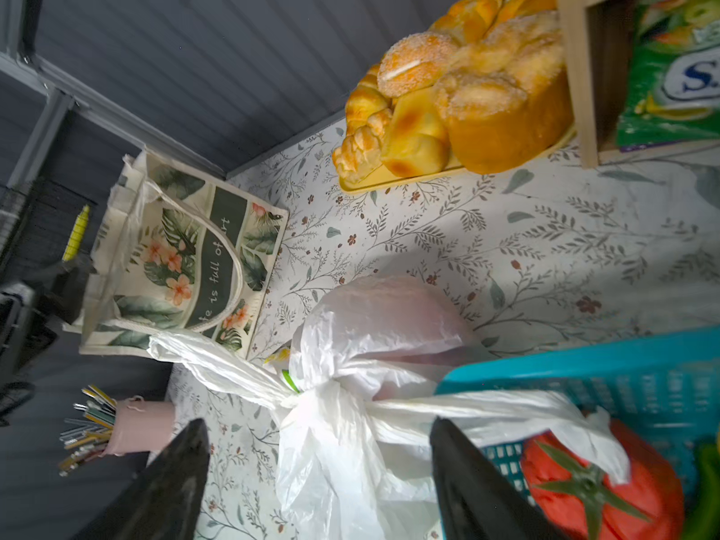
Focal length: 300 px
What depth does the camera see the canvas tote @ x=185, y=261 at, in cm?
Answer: Estimated at 41.5cm.
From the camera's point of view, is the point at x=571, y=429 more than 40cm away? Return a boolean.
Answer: False
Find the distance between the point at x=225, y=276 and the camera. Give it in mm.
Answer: Approximately 479mm.
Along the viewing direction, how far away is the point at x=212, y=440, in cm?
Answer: Depth: 51.7cm.
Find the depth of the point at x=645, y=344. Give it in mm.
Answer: It's 174mm away.
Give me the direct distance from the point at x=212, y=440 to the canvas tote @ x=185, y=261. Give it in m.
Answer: Approximately 0.315m.
